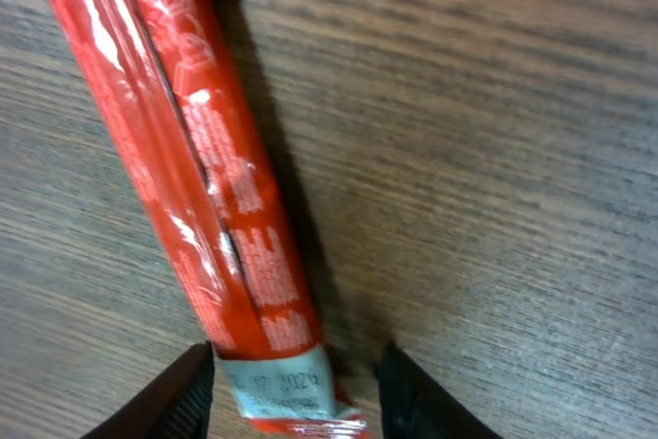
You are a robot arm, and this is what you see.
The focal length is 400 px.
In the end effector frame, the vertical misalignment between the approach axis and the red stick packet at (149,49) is 0.07 m up.
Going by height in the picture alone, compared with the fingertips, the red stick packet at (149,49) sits higher.
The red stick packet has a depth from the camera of 0.07 m.
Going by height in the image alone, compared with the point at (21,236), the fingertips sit lower.
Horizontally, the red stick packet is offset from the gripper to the left.
